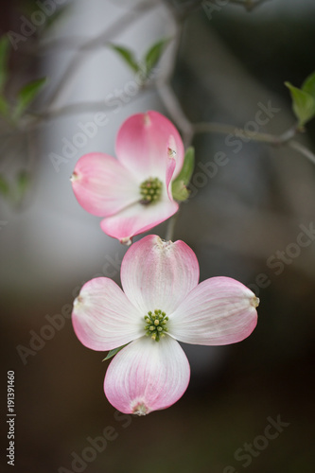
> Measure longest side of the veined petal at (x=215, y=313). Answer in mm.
38
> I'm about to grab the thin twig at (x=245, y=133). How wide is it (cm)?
0.4
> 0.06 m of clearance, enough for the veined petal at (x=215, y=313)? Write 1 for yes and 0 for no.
1
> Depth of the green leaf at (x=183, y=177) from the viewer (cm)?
28.3
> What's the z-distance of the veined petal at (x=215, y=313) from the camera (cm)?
26.5
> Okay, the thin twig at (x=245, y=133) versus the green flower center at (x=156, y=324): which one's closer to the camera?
green flower center
